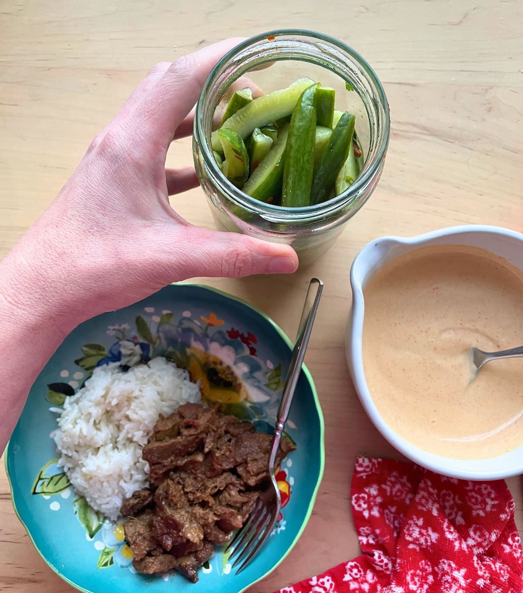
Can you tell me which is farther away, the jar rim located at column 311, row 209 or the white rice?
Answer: the white rice
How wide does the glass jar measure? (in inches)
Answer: 4.0 inches
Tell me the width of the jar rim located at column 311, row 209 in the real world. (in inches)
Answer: 3.7 inches
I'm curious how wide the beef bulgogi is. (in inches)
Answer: 2.9 inches
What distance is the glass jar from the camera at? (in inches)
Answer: 17.6 inches
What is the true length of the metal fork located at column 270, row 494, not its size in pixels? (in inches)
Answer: 7.1 inches
